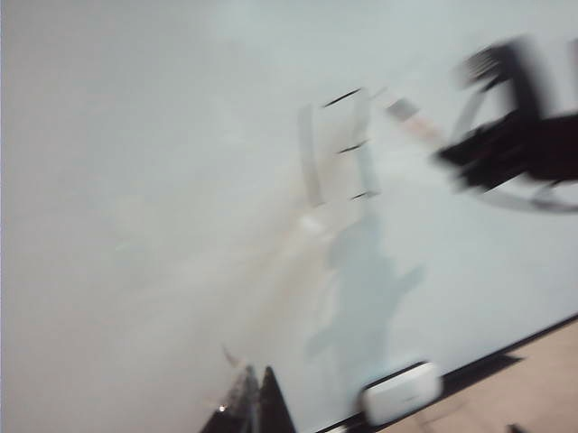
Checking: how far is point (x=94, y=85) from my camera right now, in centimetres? ~41.2 centimeters.
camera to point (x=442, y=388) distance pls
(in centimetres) ~67.4 centimeters.
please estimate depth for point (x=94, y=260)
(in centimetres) ~45.0 centimeters.
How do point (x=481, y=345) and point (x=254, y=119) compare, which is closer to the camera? Point (x=254, y=119).
